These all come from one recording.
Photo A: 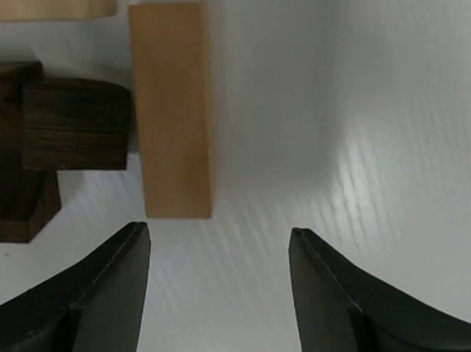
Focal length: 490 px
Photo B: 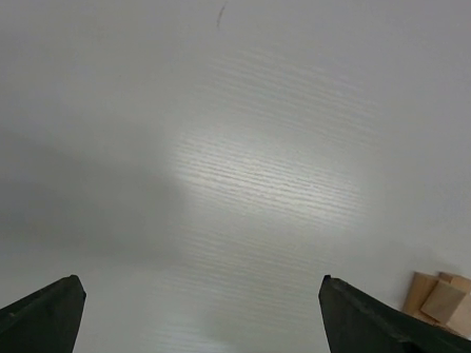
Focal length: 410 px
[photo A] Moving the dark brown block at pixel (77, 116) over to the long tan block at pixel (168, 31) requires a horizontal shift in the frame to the right.
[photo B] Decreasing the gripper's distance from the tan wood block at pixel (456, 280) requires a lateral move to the right.
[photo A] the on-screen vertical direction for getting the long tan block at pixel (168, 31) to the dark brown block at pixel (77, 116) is down
